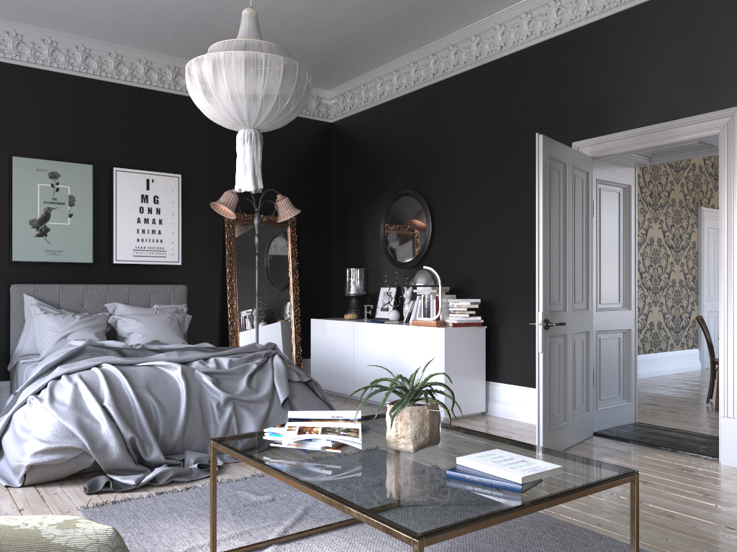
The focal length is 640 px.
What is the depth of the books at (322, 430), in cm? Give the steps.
Edge pixels: (284, 427), (361, 429)
Actual size ~ 32.8 cm
Apparent size = sqrt((361 - 284)**2 + (429 - 427)**2) = 77 px
Depth = focal length * actual size / apparent size = 640 * 32.8 / 77 = 272.6 cm
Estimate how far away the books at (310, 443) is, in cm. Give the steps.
Edge pixels: (271, 441), (361, 448)
Actual size ~ 38.6 cm
Apparent size = sqrt((361 - 271)**2 + (448 - 441)**2) = 90 px
Depth = focal length * actual size / apparent size = 640 * 38.6 / 90 = 274.5 cm
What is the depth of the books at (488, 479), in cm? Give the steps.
Edge pixels: (446, 472), (532, 486)
Actual size ~ 31.3 cm
Apparent size = sqrt((532 - 446)**2 + (486 - 472)**2) = 87 px
Depth = focal length * actual size / apparent size = 640 * 31.3 / 87 = 230.3 cm
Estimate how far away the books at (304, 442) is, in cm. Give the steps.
Edge pixels: (264, 439), (344, 444)
Actual size ~ 34.2 cm
Apparent size = sqrt((344 - 264)**2 + (444 - 439)**2) = 80 px
Depth = focal length * actual size / apparent size = 640 * 34.2 / 80 = 273.6 cm
